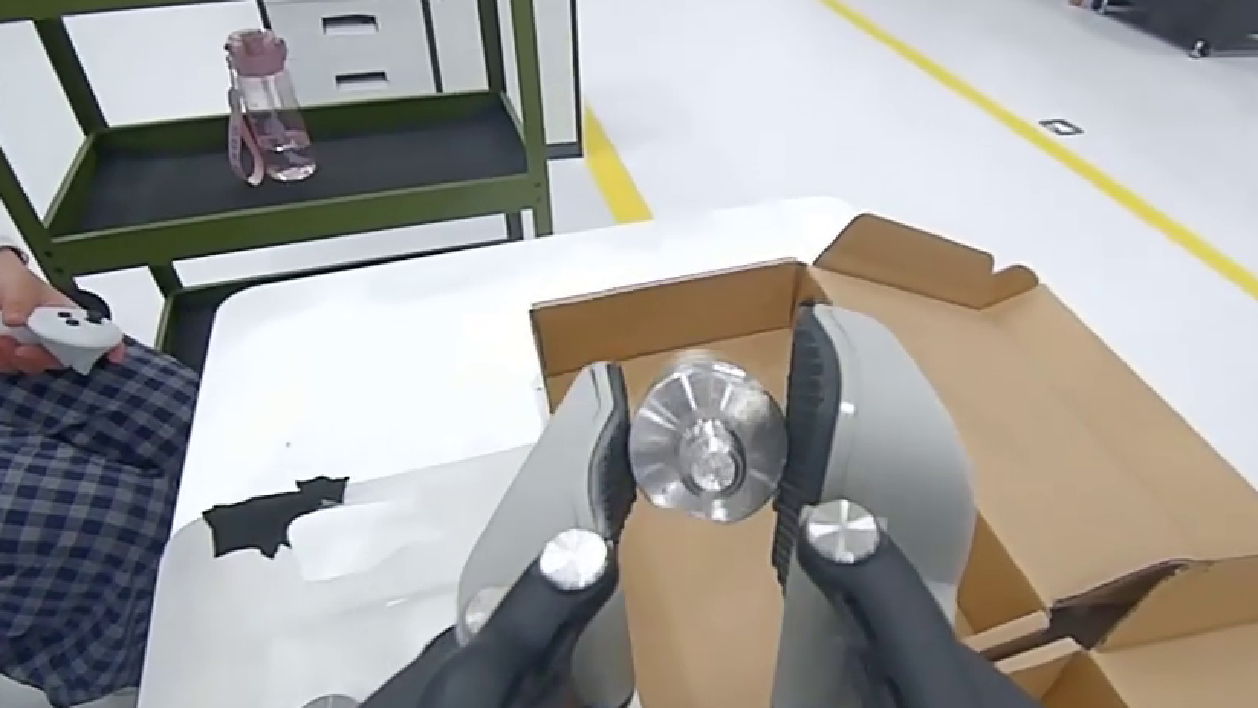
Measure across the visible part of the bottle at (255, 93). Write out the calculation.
True size: about 21.7 cm
Endpoints: (240, 31), (277, 180)
Apparent size = sqrt((277 - 240)^2 + (180 - 31)^2) = 154 px
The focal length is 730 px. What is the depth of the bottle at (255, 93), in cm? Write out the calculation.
Depth = focal length * true size / apparent size = 730 * 21.7 / 154 = 102.9 cm
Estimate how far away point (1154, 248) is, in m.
1.91
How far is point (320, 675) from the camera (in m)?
0.40
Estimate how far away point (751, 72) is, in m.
2.56
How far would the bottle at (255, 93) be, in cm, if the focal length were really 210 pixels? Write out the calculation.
Depth = focal length * true size / apparent size = 210 * 21.7 / 154 = 29.6 cm
